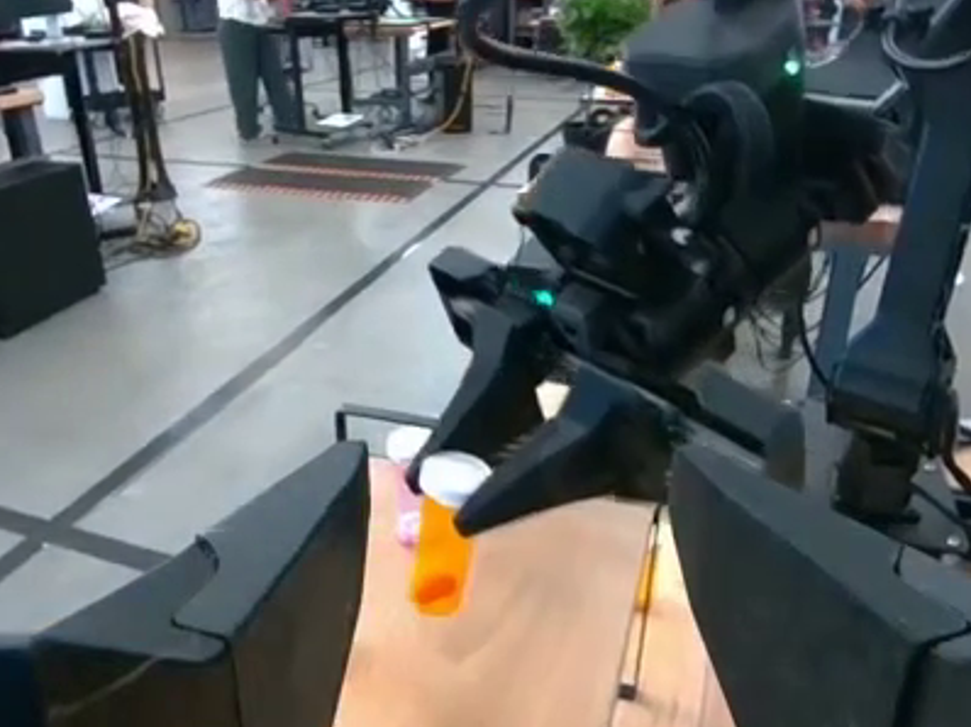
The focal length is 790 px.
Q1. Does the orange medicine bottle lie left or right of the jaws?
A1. left

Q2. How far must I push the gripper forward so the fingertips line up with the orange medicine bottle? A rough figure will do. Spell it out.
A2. one hundred seventy-four millimetres

